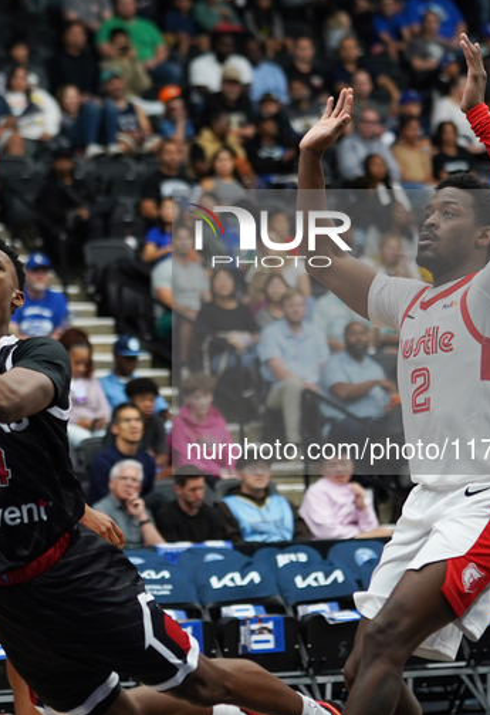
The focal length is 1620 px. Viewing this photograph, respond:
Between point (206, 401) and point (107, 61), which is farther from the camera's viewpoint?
point (107, 61)

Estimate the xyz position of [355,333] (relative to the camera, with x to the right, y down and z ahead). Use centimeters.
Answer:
(82, -18, 1204)

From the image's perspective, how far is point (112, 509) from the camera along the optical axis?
968 centimetres

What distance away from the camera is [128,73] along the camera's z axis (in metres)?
15.7

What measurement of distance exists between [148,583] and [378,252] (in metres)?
4.85

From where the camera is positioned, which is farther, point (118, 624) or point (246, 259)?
point (246, 259)

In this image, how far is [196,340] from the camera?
1223cm

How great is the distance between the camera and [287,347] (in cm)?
1195

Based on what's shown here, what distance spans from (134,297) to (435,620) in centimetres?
839

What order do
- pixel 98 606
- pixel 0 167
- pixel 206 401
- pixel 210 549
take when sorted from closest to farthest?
1. pixel 98 606
2. pixel 210 549
3. pixel 206 401
4. pixel 0 167

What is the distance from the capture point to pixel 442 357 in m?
5.10

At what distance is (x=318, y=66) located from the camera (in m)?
17.2

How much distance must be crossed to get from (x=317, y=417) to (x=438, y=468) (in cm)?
674

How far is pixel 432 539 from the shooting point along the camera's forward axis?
4.92 meters

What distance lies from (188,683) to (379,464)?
7.21m

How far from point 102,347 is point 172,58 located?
170 inches

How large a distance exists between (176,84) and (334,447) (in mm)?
5659

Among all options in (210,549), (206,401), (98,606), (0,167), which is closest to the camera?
(98,606)

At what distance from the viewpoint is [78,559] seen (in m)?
4.79

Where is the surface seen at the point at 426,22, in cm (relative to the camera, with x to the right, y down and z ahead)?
(204, -376, 1815)

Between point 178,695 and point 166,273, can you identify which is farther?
point 166,273

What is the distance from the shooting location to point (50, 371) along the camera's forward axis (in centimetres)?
457

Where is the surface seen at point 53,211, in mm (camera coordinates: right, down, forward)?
(-1630, -1244, 13676)
